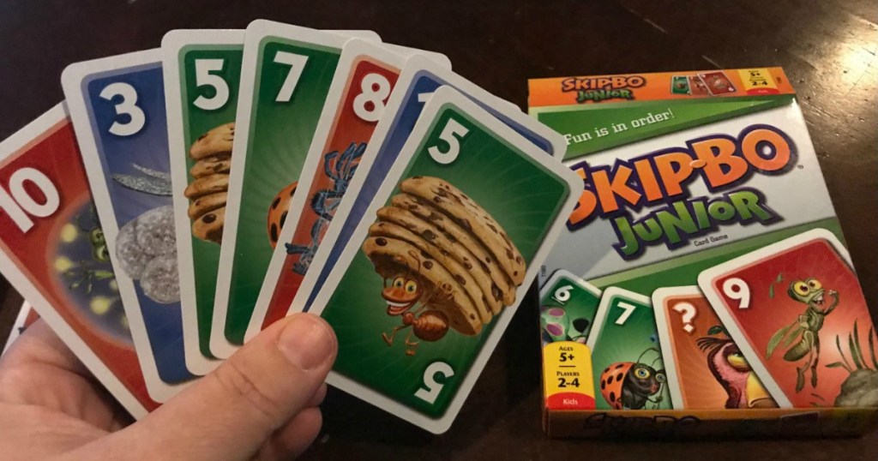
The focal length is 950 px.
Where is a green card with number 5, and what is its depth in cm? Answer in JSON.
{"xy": [442, 260], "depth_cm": 26.5}
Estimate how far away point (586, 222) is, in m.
0.297
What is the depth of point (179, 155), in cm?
26.6
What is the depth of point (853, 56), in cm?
34.4
